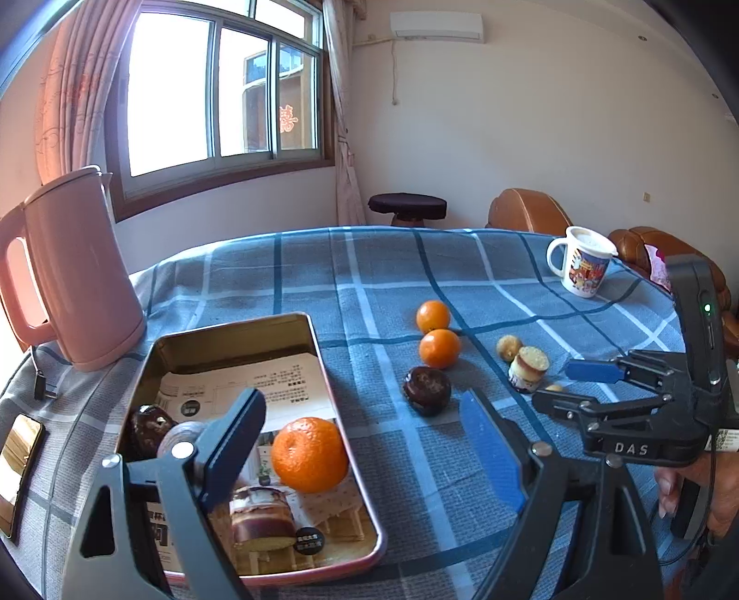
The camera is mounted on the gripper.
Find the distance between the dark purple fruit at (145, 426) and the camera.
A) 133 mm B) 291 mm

A)

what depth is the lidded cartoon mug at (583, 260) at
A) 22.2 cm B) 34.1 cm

B)

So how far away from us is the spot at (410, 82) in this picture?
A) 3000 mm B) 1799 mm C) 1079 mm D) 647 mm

B)

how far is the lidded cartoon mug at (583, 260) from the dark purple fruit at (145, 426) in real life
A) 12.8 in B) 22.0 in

B)

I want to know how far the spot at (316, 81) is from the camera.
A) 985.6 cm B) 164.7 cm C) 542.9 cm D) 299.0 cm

B)

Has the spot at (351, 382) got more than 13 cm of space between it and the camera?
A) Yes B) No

A)

